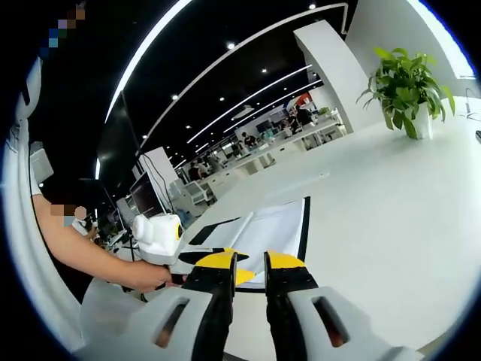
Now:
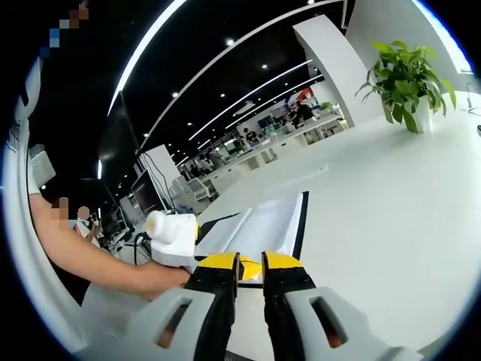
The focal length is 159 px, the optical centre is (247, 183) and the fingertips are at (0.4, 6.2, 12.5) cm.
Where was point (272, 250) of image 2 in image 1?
[274, 250]
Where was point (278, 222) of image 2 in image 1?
[281, 227]
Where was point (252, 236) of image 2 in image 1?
[256, 240]
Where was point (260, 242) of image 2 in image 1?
[263, 246]
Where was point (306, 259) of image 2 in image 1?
[310, 263]
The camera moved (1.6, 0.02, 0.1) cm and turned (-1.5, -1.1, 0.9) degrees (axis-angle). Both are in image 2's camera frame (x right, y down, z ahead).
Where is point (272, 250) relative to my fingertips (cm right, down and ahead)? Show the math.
Same point in image 1: (274, 250)
Lens distortion: small
Without the rotation = (274, 250) rotated by (1.5, 1.1, -0.9) degrees = (278, 245)
Parallax in x = 278 - 272 = 6 px, too small to triangulate
Estimated depth ≈ 28.4 cm
Right of the camera ≈ 4.8 cm
Down from the camera ≈ 12.9 cm
Offset = (right, down, depth) - fingertips = (4.8, 12.9, 28.4) - (0.4, 6.2, 12.5) = (4.4, 6.7, 15.9) cm
Between the fingers? no
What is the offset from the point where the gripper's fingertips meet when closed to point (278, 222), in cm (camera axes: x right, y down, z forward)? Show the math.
Same point in image 1: (281, 227)
Lens distortion: small
Without the rotation = (281, 227) rotated by (1.5, 1.1, -0.9) degrees = (285, 222)
Parallax in x = 285 - 278 = 7 px, too small to triangulate
Estimated depth ≈ 37.9 cm
Right of the camera ≈ 7.6 cm
Down from the camera ≈ 9.5 cm
Offset = (right, down, depth) - fingertips = (7.6, 9.5, 37.9) - (0.4, 6.2, 12.5) = (7.2, 3.3, 25.4) cm
Between the fingers? no
